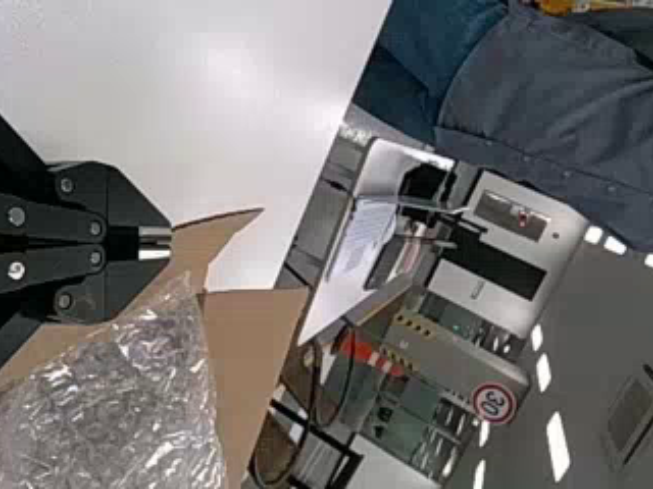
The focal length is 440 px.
Which has the larger depth value, the point at (380, 443) or the point at (370, 221)? Return JSON. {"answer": "point at (380, 443)"}
Which has the larger depth value, the point at (505, 172) or the point at (449, 314)? Return JSON. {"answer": "point at (449, 314)"}
Which has the larger depth value, the point at (345, 51) or the point at (111, 104)? Return JSON. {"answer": "point at (345, 51)"}
Guess how far the point at (513, 33) is from the lens. In centimetres, please. Round it. Return JSON. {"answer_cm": 82}
Using depth, how far is the point at (505, 172) from the point at (380, 443)? In centimetres, please. Round it. Return JSON. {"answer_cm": 876}
